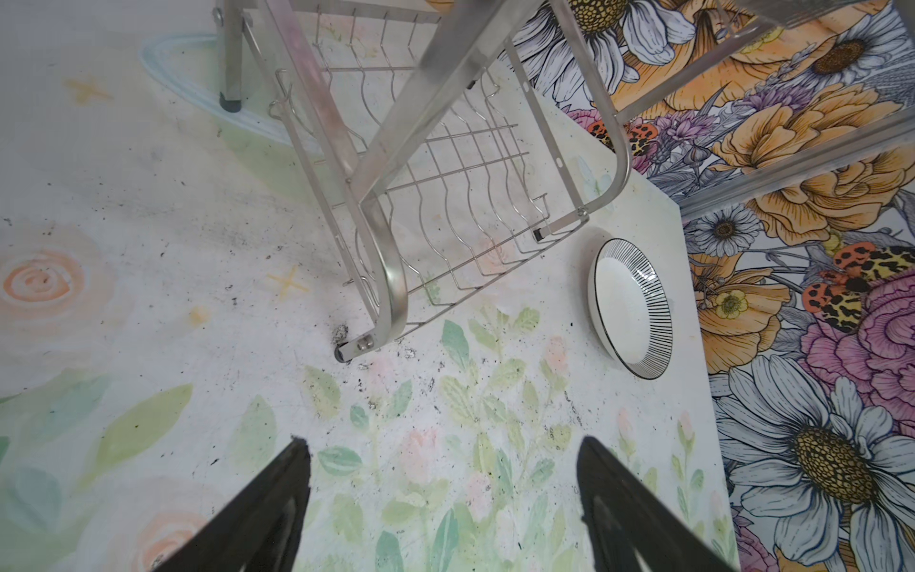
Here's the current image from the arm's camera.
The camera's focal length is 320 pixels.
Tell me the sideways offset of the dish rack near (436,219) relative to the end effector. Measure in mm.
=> left 12mm
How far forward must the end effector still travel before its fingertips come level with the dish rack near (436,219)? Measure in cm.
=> 29.4cm
